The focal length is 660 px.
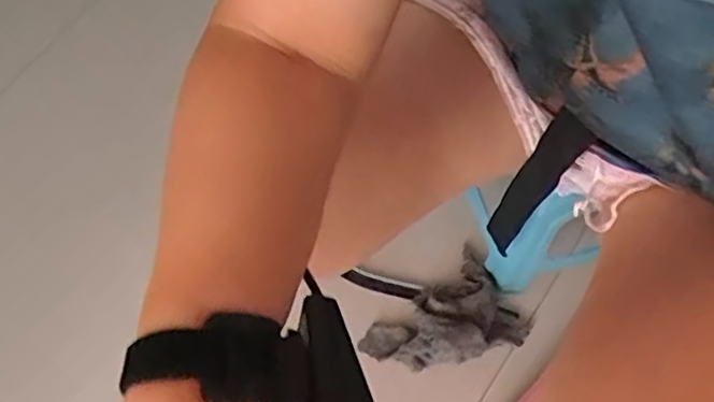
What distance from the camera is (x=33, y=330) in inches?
47.16

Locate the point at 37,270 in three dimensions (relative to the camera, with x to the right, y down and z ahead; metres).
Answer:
(-0.574, 0.124, 1.175)

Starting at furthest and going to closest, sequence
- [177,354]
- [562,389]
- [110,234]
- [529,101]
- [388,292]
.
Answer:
[110,234], [388,292], [529,101], [562,389], [177,354]

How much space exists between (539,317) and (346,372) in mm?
556

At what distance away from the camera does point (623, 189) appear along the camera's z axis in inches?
17.60

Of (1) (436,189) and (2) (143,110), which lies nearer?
(1) (436,189)

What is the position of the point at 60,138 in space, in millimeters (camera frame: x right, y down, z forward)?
(-476, -101, 1054)

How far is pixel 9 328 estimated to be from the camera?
114.6cm

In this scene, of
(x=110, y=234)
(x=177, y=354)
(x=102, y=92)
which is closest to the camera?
(x=177, y=354)

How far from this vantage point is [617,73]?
1.073ft

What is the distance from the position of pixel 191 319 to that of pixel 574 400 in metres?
0.181

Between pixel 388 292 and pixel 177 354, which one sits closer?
pixel 177 354

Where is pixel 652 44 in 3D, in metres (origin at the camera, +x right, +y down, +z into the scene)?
(0.123, -0.065, 0.273)

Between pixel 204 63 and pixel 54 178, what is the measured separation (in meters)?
0.867

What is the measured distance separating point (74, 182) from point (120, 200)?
0.110 metres

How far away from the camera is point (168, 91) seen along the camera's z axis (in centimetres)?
119.2

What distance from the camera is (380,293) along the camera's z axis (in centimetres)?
80.2

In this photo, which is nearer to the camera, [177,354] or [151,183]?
[177,354]

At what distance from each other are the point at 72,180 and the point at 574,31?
3.175ft

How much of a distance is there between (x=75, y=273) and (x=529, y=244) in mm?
912

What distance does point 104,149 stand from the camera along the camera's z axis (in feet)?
3.707

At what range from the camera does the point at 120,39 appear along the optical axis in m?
1.074

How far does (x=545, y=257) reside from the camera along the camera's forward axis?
2.304 feet
